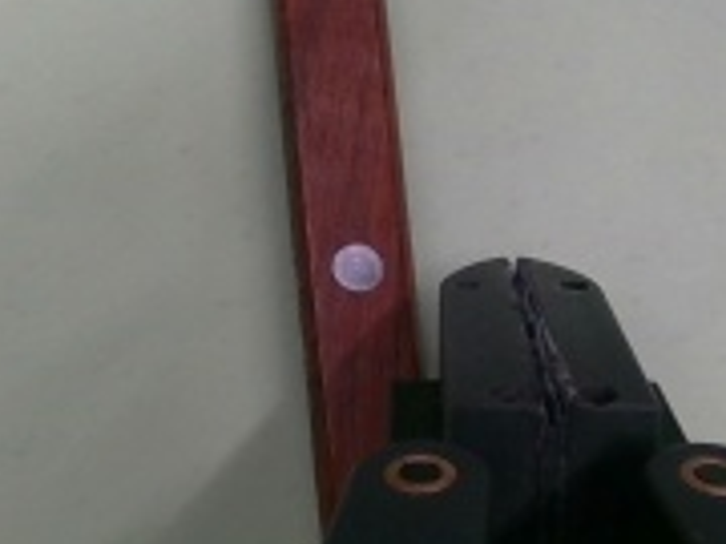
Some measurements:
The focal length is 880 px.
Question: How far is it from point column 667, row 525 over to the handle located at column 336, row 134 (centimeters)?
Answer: ~7.0 centimeters

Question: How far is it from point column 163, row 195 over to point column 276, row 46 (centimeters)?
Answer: ~2.9 centimeters

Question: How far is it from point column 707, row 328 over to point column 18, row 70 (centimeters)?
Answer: ~10.5 centimeters

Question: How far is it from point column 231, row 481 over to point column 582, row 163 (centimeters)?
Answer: ~6.8 centimeters

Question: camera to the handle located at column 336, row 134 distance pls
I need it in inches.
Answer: ~4.6 inches

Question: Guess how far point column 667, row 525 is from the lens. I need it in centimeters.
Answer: ~6.4 centimeters

